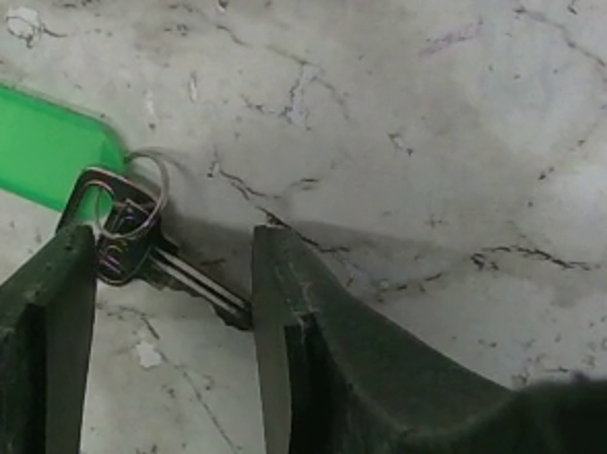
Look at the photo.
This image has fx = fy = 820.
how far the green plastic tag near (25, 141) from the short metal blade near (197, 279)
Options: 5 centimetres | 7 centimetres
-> 5 centimetres
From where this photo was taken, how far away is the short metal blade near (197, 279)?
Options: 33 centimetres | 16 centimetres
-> 16 centimetres
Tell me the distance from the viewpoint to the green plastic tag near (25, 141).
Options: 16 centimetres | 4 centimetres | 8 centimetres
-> 16 centimetres
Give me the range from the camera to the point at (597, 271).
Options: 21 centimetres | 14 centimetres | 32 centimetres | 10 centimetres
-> 14 centimetres
